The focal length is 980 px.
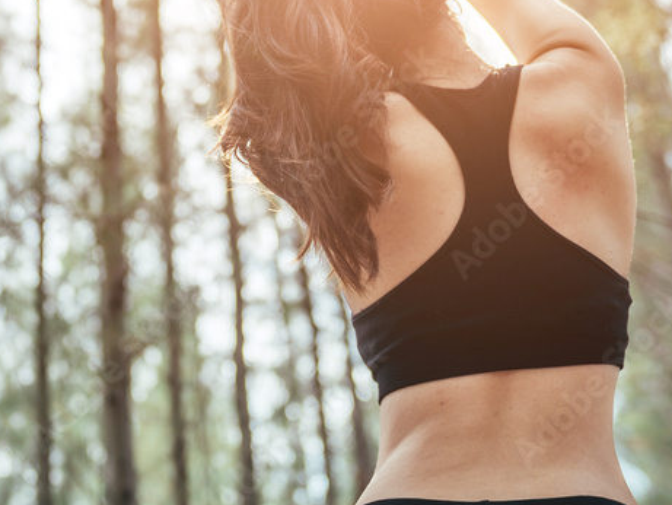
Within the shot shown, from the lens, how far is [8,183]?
911 centimetres

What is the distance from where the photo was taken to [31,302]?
10.2 meters

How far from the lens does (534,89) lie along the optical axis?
1280mm

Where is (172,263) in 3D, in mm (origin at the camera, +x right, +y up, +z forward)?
(-1146, -79, 6850)

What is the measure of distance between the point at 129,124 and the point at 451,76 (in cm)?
833

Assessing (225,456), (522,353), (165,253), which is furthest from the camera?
(225,456)

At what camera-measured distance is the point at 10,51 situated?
789 centimetres

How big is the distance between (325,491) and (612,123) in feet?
26.1

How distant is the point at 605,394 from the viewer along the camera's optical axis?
126 centimetres

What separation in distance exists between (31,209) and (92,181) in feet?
4.77

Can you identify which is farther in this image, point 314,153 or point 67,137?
point 67,137

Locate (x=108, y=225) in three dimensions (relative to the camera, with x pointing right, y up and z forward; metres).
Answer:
(-1.29, 0.15, 5.47)

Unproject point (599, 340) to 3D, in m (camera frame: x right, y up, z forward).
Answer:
(0.31, -0.10, 1.26)

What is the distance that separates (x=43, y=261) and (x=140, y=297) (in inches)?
178

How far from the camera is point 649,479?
21035 mm

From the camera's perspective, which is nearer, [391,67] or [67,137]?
[391,67]

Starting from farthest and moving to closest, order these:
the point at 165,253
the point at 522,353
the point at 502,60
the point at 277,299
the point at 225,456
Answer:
the point at 225,456, the point at 277,299, the point at 165,253, the point at 502,60, the point at 522,353

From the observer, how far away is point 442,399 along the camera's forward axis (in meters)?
1.23

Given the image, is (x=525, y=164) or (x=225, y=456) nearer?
(x=525, y=164)

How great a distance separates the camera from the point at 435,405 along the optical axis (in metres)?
1.23

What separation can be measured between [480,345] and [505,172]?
0.21 metres

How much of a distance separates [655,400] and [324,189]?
1597cm

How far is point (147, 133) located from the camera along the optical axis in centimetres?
945
